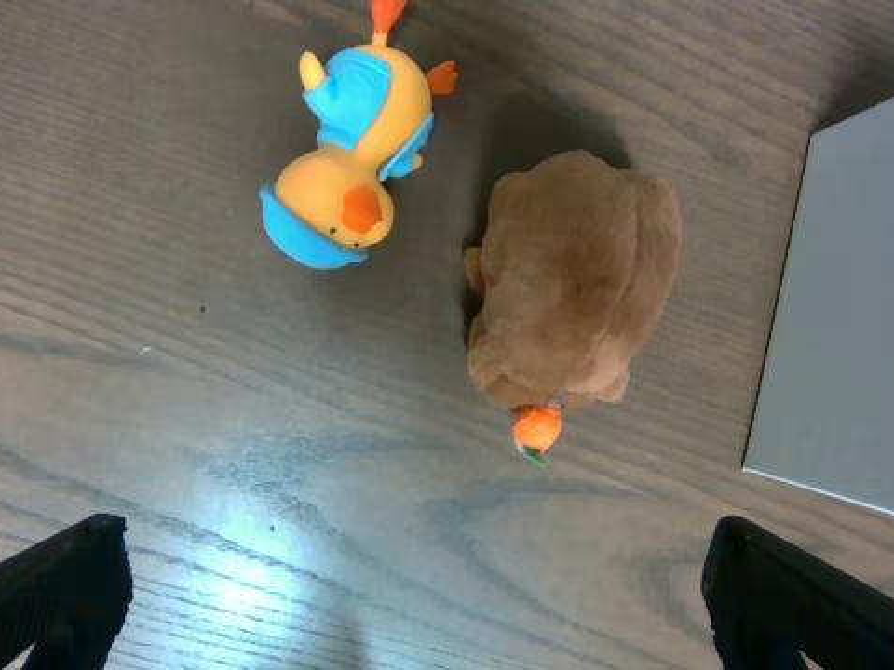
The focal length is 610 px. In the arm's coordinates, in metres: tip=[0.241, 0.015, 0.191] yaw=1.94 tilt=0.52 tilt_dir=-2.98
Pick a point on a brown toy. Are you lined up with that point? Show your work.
Brown toy: at (572, 267)
Going straight down, the gripper lands at: (357, 427)
Gap right in the picture: about 0.075 m
Gap up in the picture: about 0.067 m
Picture right, in the arm's axes = (cos(yaw), sin(yaw)) = (cos(1.94), sin(1.94)) = (-0.361, 0.933)
Picture up, in the arm's axes = (-sin(yaw), cos(yaw)) = (-0.933, -0.361)
Move = gap right * picture right + gap up * picture up = 0.075 * (-0.361, 0.933) + 0.067 * (-0.933, -0.361) = (-0.090, 0.046) m
Target = tip + move = (0.241, 0.015) + (-0.090, 0.046) = (0.151, 0.061) m
Length of the move = sqrt((-0.090)^2 + 0.046^2) = 0.101 m
Lined up (within 0.02 m)? 0.101 >= 0.02, so no
